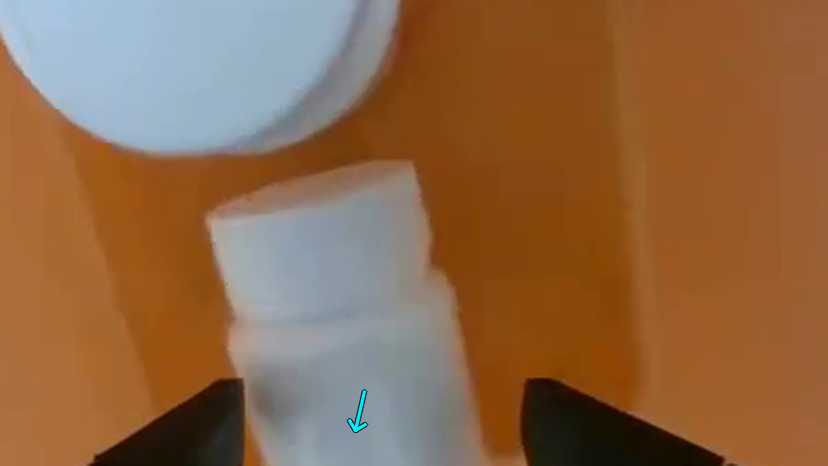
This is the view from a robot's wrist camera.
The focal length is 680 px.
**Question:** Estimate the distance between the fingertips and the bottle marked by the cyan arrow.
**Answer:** 1.0 centimetres.

